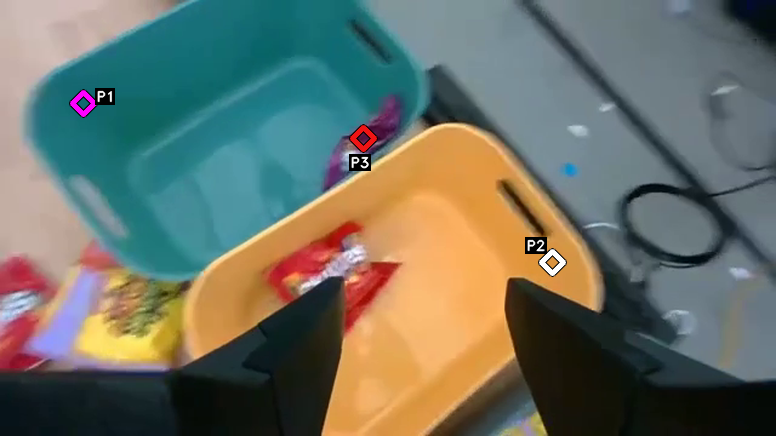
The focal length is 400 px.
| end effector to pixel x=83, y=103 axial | 5.7 inches |
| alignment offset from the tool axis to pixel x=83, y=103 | Left by 7.6 inches, up by 1.5 inches |
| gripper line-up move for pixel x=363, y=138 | Left by 1.1 inches, up by 0.5 inches |
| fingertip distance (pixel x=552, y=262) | 6.6 inches |
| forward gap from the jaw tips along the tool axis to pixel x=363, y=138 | 7.0 inches |
